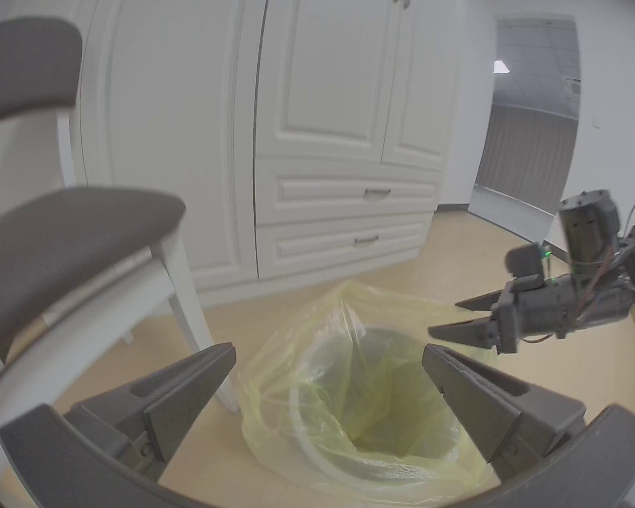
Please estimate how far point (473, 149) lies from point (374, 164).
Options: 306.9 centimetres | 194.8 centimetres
194.8 centimetres

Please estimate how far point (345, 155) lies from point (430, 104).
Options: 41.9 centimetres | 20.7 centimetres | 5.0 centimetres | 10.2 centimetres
41.9 centimetres

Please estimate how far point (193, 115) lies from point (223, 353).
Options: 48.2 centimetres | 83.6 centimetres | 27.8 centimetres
48.2 centimetres

